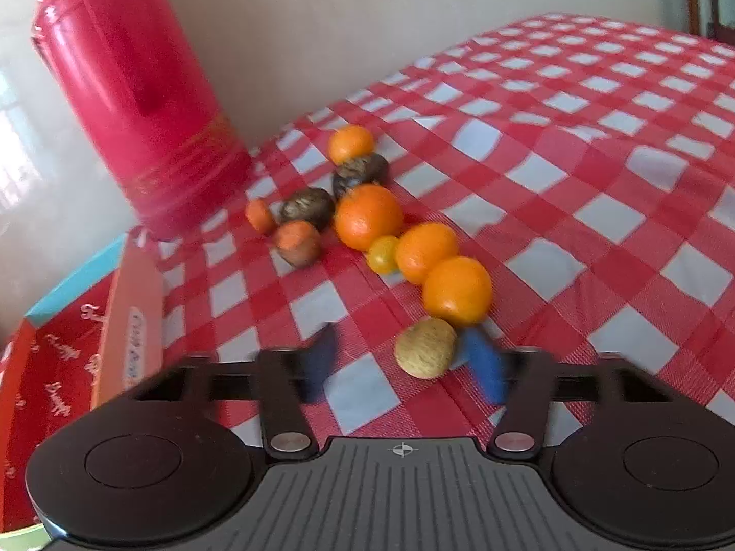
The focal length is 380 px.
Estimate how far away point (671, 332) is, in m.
0.135
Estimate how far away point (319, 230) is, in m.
0.264
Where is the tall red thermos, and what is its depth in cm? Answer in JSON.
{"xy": [127, 92], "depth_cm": 25.4}
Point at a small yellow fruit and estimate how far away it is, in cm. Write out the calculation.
Pixel: (383, 254)
Opposite edges: (382, 237), (382, 276)
Apparent size = 276 − 237 = 39 px
Physical size ≈ 2.2 cm
Depth = focal length × physical size / apparent size = 380 × 2.2 / 39 = 21.4 cm
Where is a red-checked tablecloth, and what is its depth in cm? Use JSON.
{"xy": [581, 194], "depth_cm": 21.9}
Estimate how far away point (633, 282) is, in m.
0.163
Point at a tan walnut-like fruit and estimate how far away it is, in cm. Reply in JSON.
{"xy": [425, 348], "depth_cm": 15.2}
